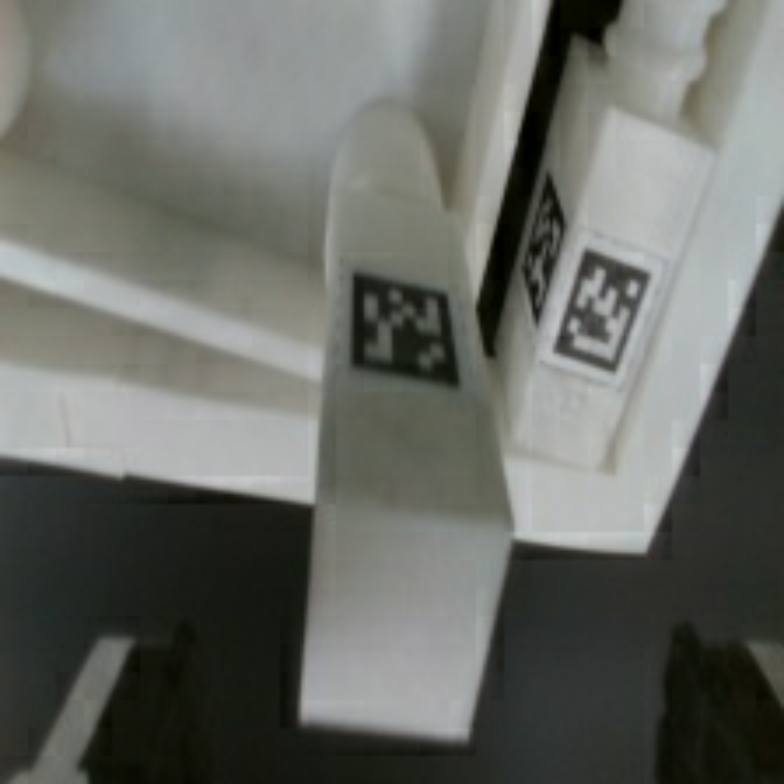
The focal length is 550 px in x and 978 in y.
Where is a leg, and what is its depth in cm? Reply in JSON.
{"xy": [404, 386], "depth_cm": 9.8}
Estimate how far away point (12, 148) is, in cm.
15.7
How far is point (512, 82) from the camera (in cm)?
12.9
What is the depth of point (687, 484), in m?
0.219
